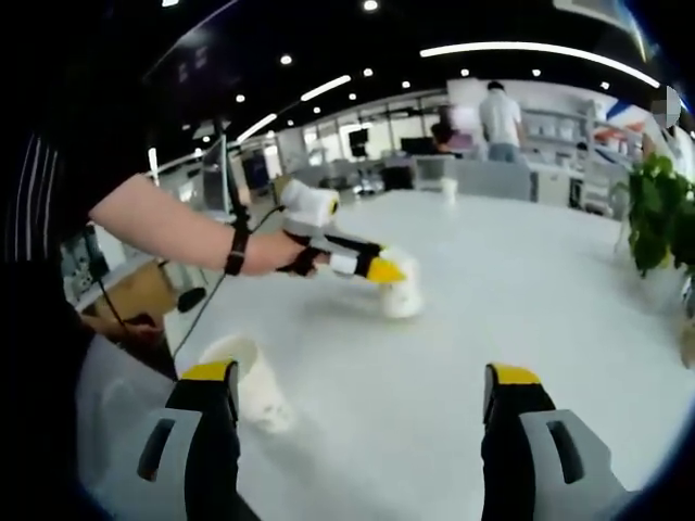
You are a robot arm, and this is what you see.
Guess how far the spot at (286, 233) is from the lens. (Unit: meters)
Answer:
0.308
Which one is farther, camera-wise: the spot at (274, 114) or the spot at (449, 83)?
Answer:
spot at (274, 114)
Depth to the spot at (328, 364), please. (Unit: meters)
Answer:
0.287
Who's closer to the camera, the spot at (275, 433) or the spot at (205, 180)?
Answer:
spot at (275, 433)
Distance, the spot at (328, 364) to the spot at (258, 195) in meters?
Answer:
5.692
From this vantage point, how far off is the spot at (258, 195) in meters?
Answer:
5.119
